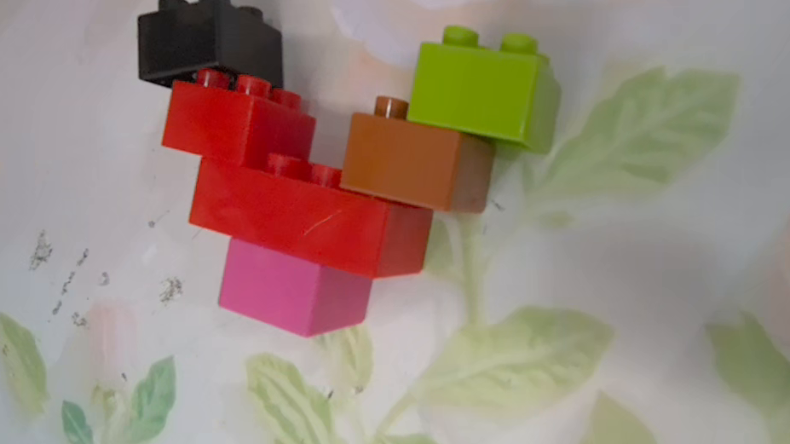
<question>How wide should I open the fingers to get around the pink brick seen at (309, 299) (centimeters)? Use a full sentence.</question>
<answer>The pink brick seen at (309, 299) is roughly 1.9 centimeters across.</answer>
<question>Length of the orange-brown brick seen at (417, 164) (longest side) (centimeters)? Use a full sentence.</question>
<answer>The length of the orange-brown brick seen at (417, 164) is about 4.1 centimeters.</answer>
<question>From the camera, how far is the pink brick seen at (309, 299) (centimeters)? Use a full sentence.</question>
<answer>From the viewpoint of this photo, the pink brick seen at (309, 299) is 16.2 centimeters away.</answer>
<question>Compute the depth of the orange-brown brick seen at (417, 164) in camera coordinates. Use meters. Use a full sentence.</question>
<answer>In this image, the depth of the orange-brown brick seen at (417, 164) is roughly 0.148 meters.</answer>
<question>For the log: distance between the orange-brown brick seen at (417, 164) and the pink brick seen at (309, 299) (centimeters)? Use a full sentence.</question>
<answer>The 3D distance between the orange-brown brick seen at (417, 164) and the pink brick seen at (309, 299) comes to 4.9 centimeters.</answer>
